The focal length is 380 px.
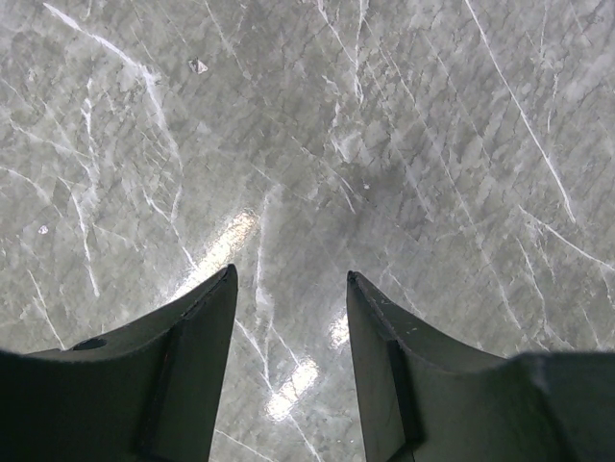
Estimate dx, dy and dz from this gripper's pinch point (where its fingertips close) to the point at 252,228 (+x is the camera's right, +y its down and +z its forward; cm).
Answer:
(-3.7, -2.2, 14.9)

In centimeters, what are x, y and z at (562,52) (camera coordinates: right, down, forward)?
(20.7, -14.6, 30.0)

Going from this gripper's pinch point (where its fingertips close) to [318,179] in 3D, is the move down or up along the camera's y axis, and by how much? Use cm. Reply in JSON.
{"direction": "up", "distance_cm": 6.0}

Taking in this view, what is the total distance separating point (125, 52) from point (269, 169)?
0.472 ft

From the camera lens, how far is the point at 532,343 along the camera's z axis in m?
0.31

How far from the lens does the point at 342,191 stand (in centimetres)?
29.9

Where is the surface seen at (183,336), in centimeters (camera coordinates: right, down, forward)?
(-2.8, 2.4, 8.6)

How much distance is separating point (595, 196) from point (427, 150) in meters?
0.15

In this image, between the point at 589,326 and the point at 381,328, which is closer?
the point at 381,328

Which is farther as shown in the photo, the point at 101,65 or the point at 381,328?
the point at 101,65

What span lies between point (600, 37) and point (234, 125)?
0.990 feet

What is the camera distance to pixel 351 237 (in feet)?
0.99

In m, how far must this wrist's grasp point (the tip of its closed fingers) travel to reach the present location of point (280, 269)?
0.15

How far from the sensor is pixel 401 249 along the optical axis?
0.30 m

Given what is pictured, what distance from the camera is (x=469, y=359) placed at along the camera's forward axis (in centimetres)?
6.9

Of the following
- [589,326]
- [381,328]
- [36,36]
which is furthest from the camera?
[589,326]

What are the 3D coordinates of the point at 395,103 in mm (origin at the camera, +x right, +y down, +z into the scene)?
(71, -103, 298)

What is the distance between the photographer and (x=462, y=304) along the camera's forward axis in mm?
306

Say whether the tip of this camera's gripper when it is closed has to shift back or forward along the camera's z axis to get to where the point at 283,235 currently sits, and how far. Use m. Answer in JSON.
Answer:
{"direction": "forward", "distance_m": 0.150}

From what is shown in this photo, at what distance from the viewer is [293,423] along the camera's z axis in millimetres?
306

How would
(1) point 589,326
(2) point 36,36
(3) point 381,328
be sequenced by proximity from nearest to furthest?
(3) point 381,328 → (2) point 36,36 → (1) point 589,326

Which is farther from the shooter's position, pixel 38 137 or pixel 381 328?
pixel 38 137

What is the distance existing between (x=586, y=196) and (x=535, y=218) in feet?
0.15

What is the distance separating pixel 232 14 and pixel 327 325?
25.6 centimetres

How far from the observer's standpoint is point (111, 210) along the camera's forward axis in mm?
294

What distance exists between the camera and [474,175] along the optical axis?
0.30 m

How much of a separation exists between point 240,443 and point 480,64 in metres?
0.36
